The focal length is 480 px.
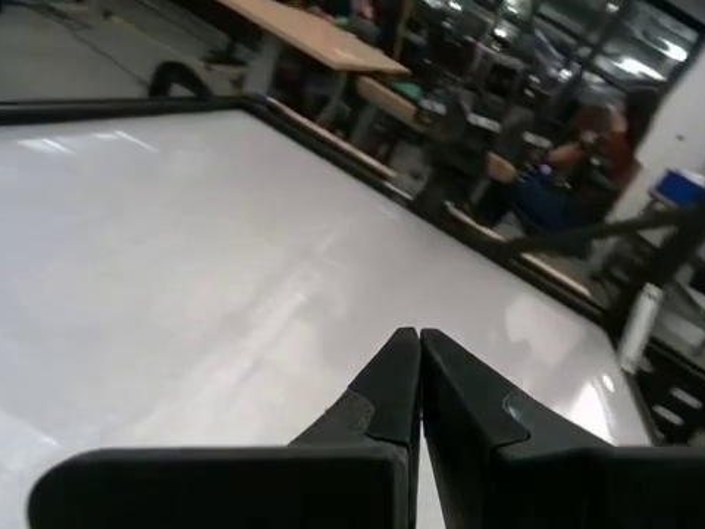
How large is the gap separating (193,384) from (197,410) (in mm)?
22

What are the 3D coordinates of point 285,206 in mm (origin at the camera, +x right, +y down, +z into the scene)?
(-83, -73, 605)

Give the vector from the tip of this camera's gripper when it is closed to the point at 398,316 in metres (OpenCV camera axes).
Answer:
(0.035, 0.037, 0.405)

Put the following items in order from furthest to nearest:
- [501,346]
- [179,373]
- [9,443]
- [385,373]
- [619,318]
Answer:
[619,318]
[501,346]
[179,373]
[9,443]
[385,373]

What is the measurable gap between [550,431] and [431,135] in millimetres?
614

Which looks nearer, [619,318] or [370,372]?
[370,372]

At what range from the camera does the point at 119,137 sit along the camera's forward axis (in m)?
0.540

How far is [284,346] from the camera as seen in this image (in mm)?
391

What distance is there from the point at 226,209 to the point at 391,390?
486 millimetres

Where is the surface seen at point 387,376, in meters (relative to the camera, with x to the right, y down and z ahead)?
(0.006, 0.019, 0.079)

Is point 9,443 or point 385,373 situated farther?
point 9,443

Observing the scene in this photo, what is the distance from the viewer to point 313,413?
34.0cm

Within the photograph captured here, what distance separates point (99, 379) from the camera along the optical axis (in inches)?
11.15

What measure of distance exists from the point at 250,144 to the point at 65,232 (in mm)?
381

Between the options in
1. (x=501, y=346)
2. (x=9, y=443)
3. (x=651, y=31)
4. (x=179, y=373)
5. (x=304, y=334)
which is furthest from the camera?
(x=651, y=31)

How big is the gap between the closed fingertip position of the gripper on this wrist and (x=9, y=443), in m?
0.223

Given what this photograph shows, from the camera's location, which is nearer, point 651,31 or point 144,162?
point 144,162

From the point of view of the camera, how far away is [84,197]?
428 mm

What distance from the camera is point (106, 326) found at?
32.0 centimetres

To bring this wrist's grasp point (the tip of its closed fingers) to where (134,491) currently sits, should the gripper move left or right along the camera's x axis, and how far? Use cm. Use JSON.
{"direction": "left", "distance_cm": 3.2}

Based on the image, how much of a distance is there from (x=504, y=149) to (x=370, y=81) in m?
1.365

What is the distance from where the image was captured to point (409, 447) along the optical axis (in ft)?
0.194

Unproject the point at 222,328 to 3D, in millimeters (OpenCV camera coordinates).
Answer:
(-100, 50, 374)

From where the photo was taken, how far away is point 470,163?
0.636 metres

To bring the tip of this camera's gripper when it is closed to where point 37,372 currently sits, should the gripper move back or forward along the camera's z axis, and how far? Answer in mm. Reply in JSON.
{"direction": "forward", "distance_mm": 159}

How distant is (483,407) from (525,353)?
557 millimetres

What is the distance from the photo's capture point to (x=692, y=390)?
0.754m
